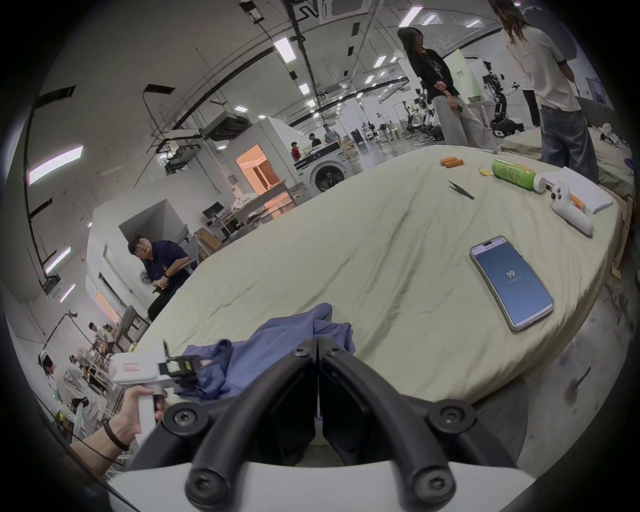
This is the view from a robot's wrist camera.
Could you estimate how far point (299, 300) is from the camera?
38.5 centimeters.
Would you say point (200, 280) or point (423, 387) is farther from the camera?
Point (200, 280).
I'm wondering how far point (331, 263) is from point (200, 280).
94.2 centimeters.
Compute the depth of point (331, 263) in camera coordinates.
43.8 centimeters.
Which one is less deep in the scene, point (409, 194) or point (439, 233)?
Point (439, 233).
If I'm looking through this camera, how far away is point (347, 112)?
641.4 centimeters.
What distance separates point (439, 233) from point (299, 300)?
31.1 centimeters.
